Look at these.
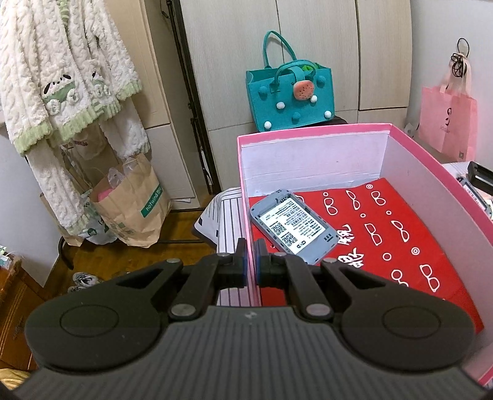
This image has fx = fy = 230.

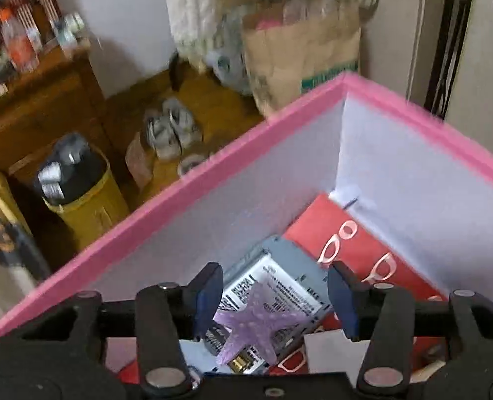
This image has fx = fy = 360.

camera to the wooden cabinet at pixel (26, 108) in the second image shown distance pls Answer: 33 in
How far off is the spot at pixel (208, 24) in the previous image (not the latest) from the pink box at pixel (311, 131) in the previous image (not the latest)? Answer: 28 in
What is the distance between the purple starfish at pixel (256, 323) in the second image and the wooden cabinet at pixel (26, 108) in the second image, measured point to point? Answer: 37 in
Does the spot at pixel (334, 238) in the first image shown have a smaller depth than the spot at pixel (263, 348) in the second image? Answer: no
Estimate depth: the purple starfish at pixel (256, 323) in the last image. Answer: 8 in
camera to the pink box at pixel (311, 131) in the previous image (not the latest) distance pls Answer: 10 in
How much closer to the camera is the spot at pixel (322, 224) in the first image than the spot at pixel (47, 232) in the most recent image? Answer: 31 in
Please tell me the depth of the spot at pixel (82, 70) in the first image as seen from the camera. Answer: 21 in
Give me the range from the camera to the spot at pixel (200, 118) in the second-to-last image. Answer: 38 in
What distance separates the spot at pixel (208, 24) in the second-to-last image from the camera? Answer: 27 in
